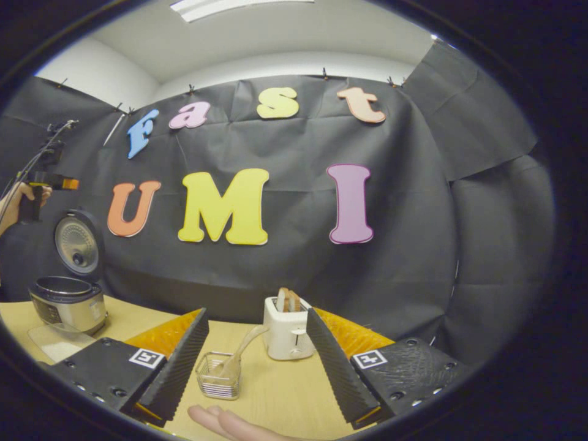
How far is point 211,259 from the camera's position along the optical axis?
2.106ft

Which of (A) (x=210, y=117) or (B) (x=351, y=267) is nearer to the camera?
(B) (x=351, y=267)

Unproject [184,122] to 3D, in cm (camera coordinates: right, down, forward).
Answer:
(-50.8, -57.5, 78.9)

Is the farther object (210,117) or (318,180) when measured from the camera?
(210,117)

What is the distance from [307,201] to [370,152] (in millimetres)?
332

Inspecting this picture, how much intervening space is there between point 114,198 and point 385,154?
123.4 cm

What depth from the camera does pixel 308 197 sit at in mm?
670

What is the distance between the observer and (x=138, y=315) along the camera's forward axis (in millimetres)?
498

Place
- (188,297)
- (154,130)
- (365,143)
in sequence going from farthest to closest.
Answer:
(154,130) > (365,143) > (188,297)

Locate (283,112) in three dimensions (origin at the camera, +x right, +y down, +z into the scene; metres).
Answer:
(-0.021, -0.535, 0.767)

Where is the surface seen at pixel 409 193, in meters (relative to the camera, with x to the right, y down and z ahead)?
(0.428, -0.118, 0.651)

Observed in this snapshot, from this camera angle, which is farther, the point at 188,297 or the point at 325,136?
the point at 325,136

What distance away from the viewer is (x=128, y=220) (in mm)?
675

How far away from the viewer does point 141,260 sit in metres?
0.624

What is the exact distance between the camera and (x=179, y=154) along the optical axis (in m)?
0.747

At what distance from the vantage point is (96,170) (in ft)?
2.242

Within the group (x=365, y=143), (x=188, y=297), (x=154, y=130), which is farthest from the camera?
(x=154, y=130)

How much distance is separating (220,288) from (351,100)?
41.41 inches

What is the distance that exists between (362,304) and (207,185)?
75.1cm

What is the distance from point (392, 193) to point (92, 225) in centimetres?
98.1

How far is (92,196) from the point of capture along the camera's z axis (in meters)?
0.661

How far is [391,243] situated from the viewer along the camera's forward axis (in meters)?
0.636

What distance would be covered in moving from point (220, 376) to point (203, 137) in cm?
93.3
